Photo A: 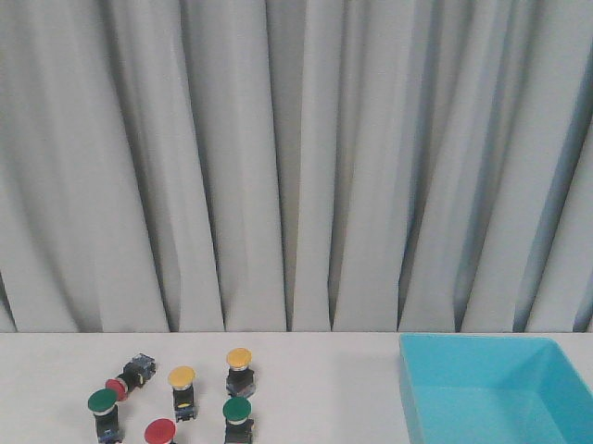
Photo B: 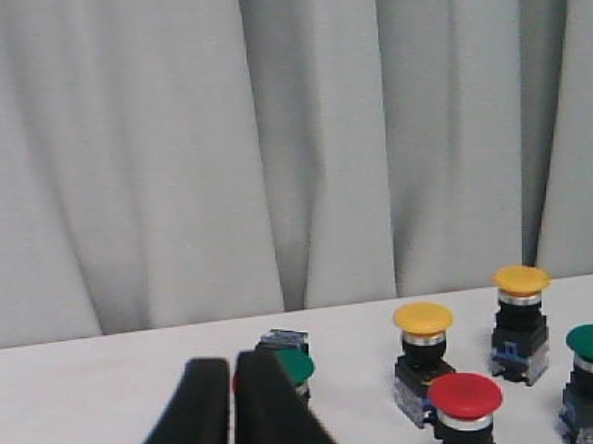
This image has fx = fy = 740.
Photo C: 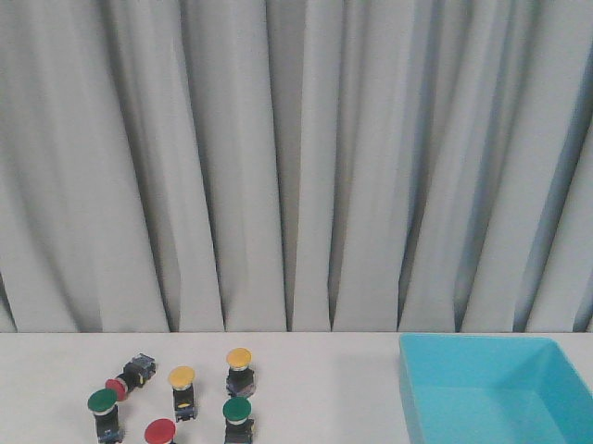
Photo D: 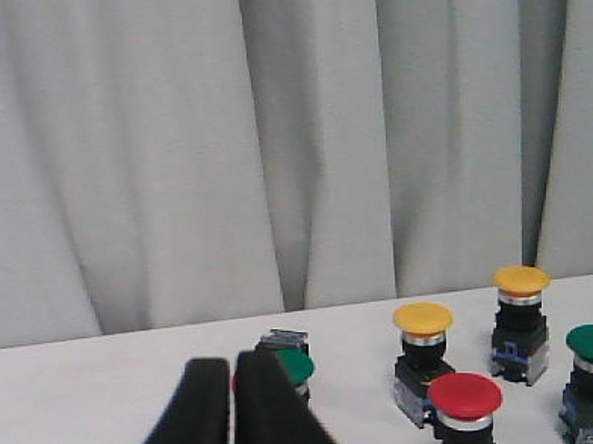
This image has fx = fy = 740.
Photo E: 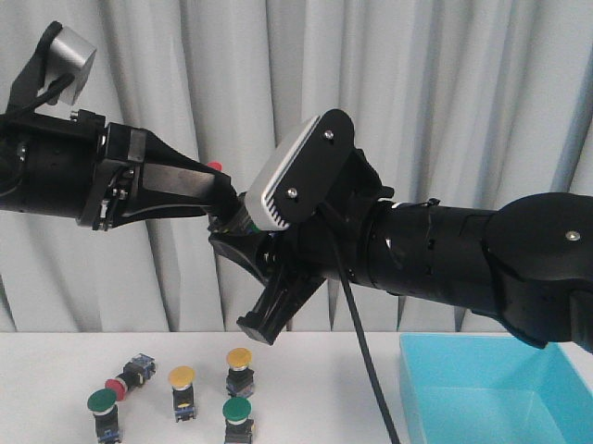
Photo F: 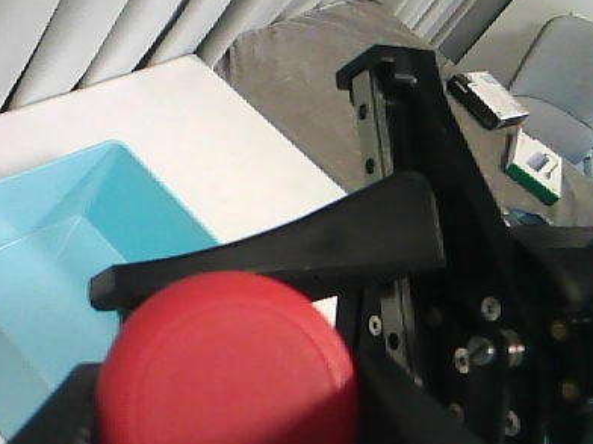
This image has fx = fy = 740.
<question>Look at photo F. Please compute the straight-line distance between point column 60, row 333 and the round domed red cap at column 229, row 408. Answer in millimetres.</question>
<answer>578</answer>
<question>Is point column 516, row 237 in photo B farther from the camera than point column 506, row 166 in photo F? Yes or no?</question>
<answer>no</answer>
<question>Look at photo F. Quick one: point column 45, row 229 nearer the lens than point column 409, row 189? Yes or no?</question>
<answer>no</answer>
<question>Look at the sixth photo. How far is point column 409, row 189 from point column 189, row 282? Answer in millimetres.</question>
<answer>75</answer>
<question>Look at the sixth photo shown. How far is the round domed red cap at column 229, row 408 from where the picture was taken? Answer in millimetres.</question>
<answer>101</answer>
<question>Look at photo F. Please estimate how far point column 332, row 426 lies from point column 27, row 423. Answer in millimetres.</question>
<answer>41</answer>
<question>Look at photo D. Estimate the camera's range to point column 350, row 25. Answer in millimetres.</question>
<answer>588</answer>
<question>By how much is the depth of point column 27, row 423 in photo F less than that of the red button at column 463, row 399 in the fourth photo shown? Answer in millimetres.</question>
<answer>311</answer>
